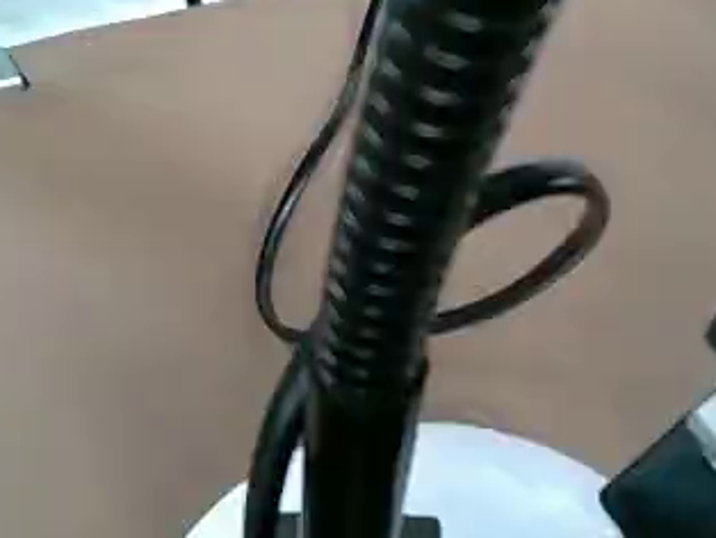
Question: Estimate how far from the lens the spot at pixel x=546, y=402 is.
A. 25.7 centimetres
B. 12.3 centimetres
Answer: A.

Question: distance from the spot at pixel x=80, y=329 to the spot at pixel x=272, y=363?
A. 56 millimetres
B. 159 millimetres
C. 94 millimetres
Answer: A.

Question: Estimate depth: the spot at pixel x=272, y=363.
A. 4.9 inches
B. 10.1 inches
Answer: B.

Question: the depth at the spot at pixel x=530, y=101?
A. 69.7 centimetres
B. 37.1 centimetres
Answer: B.

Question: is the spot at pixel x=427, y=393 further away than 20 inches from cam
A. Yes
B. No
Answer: B.

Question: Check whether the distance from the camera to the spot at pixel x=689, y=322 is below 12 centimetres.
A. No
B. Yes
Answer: A.

